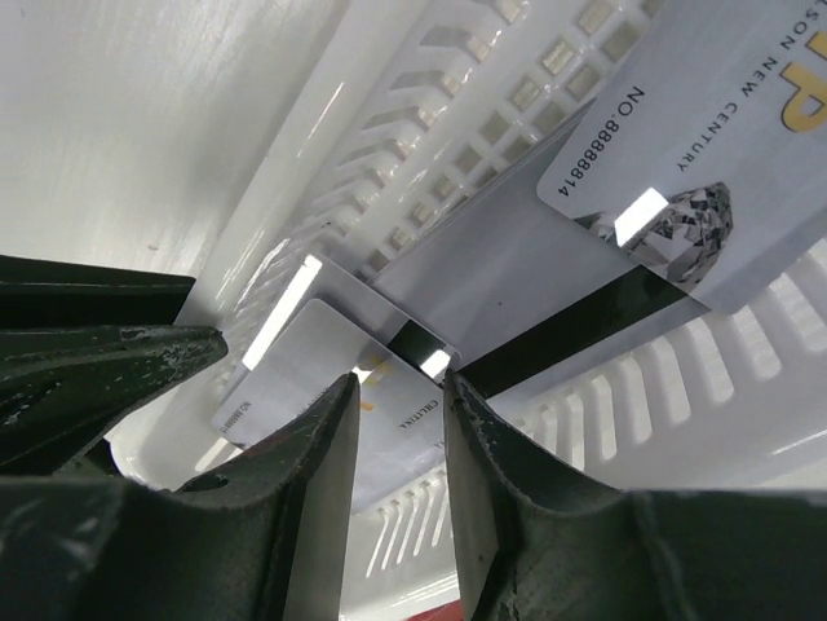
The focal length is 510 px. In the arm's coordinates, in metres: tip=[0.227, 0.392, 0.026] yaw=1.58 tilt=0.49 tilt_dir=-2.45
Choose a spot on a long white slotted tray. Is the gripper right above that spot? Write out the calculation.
Long white slotted tray: pixel (463, 80)
Where the gripper would land: (406, 373)
Error right in the image ≈ 0.013 m
Error up in the image ≈ 0.081 m
Image right, in the arm's axes = (cos(yaw), sin(yaw)) = (cos(1.58), sin(1.58)) = (-0.009, 1.000)
Image up, in the arm's axes = (-sin(yaw), cos(yaw)) = (-1.000, -0.009)
Move = error right × image right + error up × image up = 0.013 × (-0.009, 1.000) + 0.081 × (-1.000, -0.009) = (-0.081, 0.012) m
Target = tip + move = (0.227, 0.392) + (-0.081, 0.012) = (0.146, 0.404) m
Distance to move = √((-0.081)² + 0.012²) = 0.082 m
Lined up (within 0.02 m)? 0.082 ≥ 0.02, so no
